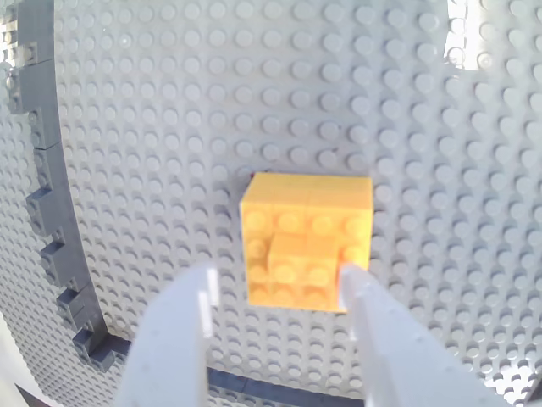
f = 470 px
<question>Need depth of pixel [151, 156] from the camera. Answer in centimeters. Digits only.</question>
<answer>14.8</answer>
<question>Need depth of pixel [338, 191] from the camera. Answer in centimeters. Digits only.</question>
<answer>11.9</answer>
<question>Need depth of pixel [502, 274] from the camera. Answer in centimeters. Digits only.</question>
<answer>12.9</answer>
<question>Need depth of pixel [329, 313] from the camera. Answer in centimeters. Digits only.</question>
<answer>15.5</answer>
